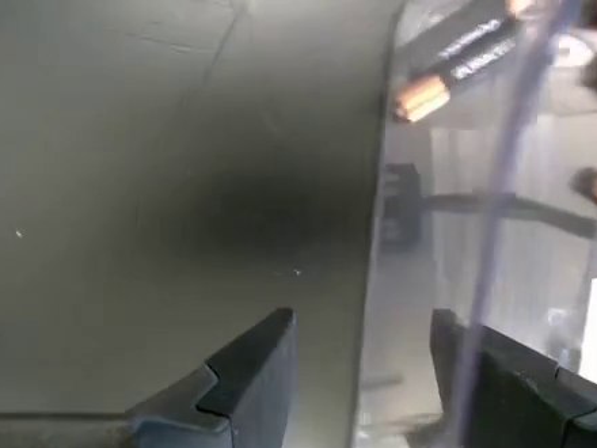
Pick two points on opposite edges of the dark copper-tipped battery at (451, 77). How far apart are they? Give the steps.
True span ≈ 4.5 cm
Endpoints: (397, 115), (517, 31)
Span in pixels = √((517 - 397)² + (115 - 31)²) = 146 px
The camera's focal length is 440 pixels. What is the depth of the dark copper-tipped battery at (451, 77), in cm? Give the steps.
Depth = focal length × true span / span in pixels = 440 × 4.5 / 146 = 13.6 cm
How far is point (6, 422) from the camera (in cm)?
3.5
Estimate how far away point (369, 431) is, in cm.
17.4
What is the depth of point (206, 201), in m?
0.138
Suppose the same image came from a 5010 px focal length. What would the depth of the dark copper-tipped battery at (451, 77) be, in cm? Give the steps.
Depth = focal length × true span / span in pixels = 5010 × 4.5 / 146 = 154.4 cm
